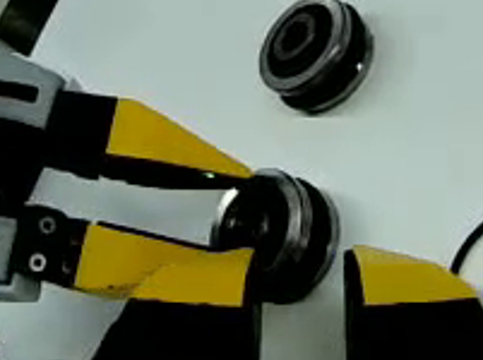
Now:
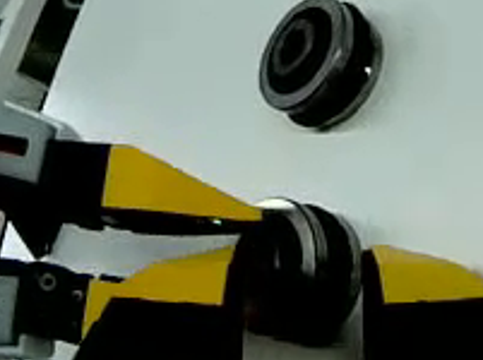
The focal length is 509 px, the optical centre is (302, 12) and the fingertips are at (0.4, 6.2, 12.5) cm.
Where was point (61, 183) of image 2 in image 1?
[65, 131]
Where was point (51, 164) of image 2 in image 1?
[58, 113]
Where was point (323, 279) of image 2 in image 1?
[304, 244]
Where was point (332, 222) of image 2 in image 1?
[317, 196]
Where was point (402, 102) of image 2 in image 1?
[389, 94]
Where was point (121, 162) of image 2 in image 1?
[126, 114]
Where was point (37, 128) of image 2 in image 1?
[47, 78]
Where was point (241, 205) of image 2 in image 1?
[234, 163]
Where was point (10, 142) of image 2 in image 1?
[20, 90]
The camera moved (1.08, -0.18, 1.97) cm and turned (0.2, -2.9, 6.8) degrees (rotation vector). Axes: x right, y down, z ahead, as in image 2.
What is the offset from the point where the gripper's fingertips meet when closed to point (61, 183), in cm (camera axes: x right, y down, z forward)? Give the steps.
Same point in image 1: (65, 131)
Lens distortion: too large to triangulate
Depth: about 13.3 cm
Right of the camera: about -7.2 cm
Down from the camera: about 5.1 cm
From the fingertips = (right, down, depth) - fingertips = (-7.2, 5.1, 13.3) - (0.4, 6.2, 12.5) = (-7.6, -1.1, 0.8) cm
If I closed now, would that point be between the fingertips? no
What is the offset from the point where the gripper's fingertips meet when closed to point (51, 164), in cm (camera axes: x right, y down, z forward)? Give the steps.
Same point in image 1: (58, 113)
Lens distortion: too large to triangulate
Depth: about 13.6 cm
Right of the camera: about -7.6 cm
Down from the camera: about 4.6 cm
From the fingertips = (right, down, depth) - fingertips = (-7.6, 4.6, 13.6) - (0.4, 6.2, 12.5) = (-8.0, -1.6, 1.1) cm
If I closed now, would that point be between the fingertips? no
